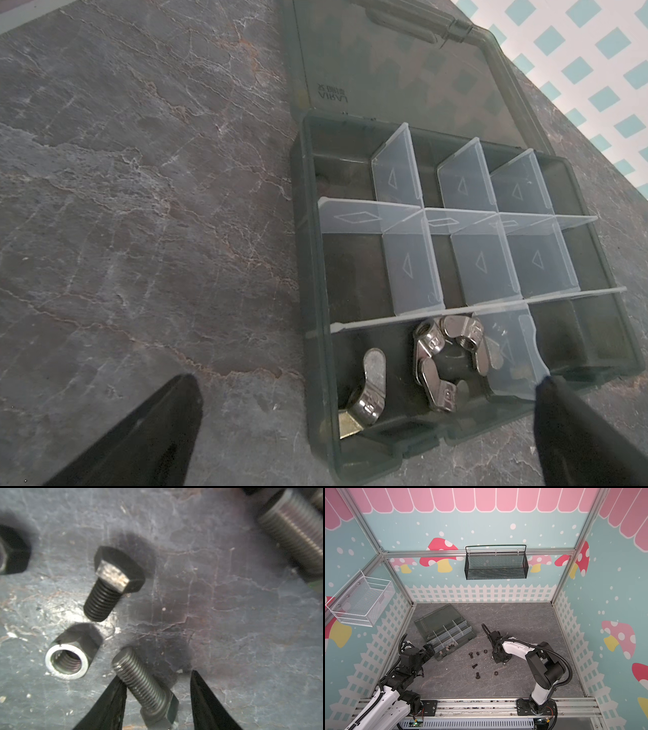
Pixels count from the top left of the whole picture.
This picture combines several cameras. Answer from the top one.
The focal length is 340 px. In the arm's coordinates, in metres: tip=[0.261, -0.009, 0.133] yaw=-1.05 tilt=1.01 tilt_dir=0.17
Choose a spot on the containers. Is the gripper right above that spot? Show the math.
Containers: pixel (410, 268)
Going straight down, the gripper lands at: (255, 391)
Gap right in the image ≈ 0.088 m
Gap up in the image ≈ 0.069 m
Image right, in the arm's axes = (cos(yaw), sin(yaw)) = (cos(-1.05), sin(-1.05)) = (0.498, -0.867)
Image up, in the arm's axes = (-sin(yaw), cos(yaw)) = (0.867, 0.498)
Move = gap right × image right + gap up × image up = 0.088 × (0.498, -0.867) + 0.069 × (0.867, 0.498) = (0.104, -0.042) m
Target = tip + move = (0.261, -0.009) + (0.104, -0.042) = (0.365, -0.051) m
Distance to move = √(0.104² + (-0.042)²) = 0.112 m
Lined up (within 0.02 m)? 0.112 ≥ 0.02, so no
